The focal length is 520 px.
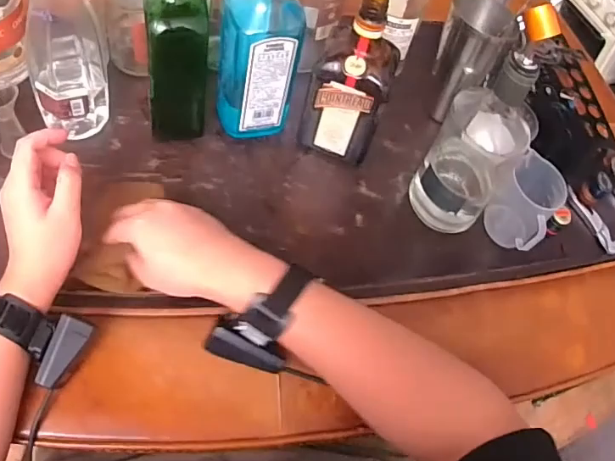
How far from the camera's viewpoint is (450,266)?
581 millimetres

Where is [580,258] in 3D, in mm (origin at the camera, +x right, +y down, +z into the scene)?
(359, 50, 616)

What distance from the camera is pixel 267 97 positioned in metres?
0.55

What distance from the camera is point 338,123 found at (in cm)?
56.4

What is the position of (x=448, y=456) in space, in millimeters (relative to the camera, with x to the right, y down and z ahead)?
(118, 178, 375)

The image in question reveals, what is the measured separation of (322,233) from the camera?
570 millimetres

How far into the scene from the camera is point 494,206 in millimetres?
616

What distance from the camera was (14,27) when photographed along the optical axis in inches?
19.79

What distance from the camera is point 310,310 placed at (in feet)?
1.32

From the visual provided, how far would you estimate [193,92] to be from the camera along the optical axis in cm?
53.0

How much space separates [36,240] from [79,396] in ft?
0.49

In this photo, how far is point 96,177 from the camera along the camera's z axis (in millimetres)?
540

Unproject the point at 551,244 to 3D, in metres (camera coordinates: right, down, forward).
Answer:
(0.317, 0.029, 0.623)
